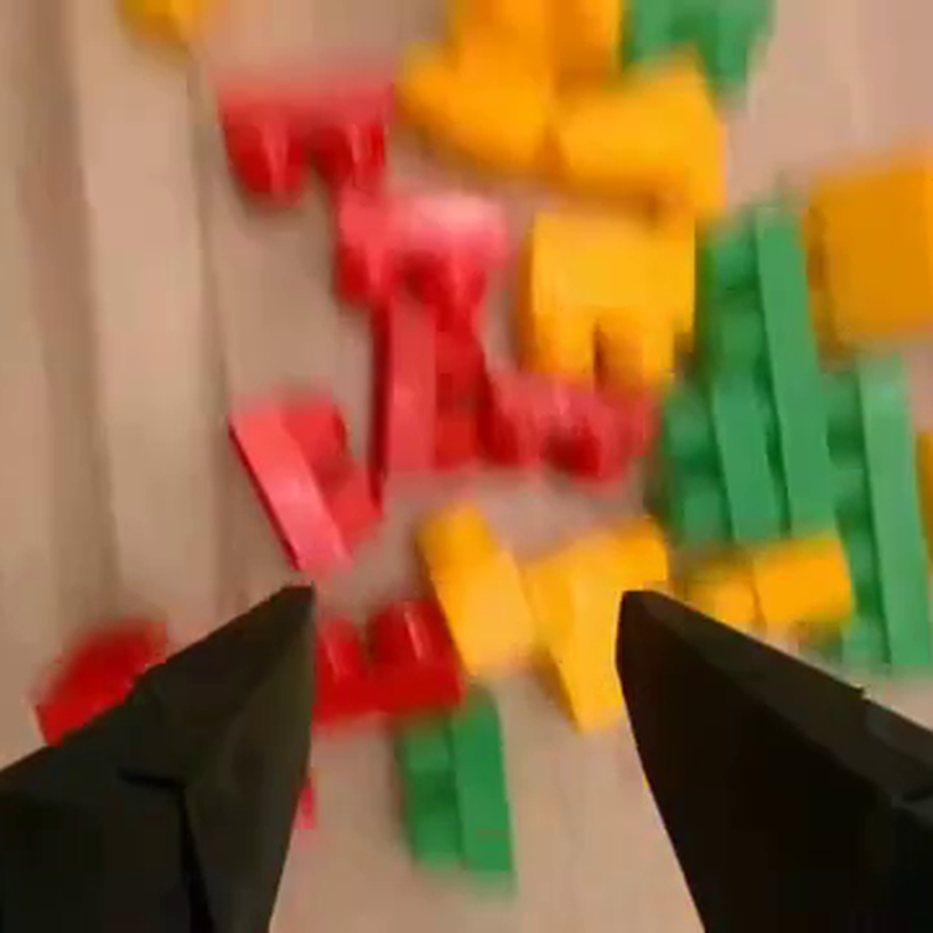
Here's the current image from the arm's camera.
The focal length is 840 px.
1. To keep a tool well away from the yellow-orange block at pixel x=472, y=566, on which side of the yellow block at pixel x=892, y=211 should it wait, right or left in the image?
right
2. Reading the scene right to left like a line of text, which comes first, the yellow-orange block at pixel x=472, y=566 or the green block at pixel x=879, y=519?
the green block
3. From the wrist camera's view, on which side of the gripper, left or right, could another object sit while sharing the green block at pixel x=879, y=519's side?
right
